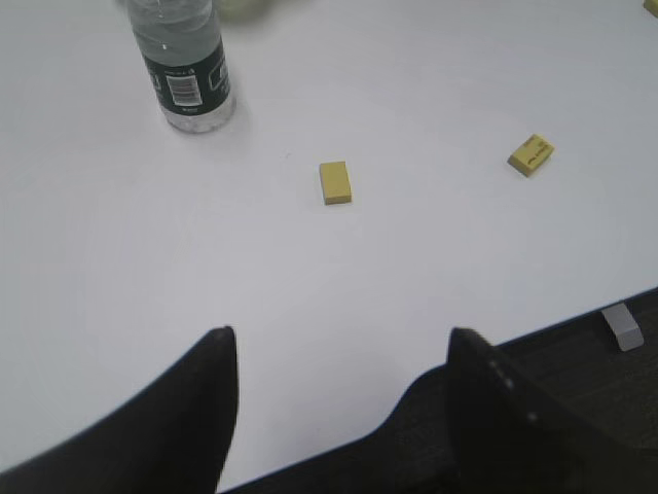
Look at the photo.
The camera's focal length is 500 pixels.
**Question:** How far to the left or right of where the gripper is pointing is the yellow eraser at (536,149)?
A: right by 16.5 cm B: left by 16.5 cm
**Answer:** A

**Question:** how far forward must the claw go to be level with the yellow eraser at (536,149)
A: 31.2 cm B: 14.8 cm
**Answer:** A

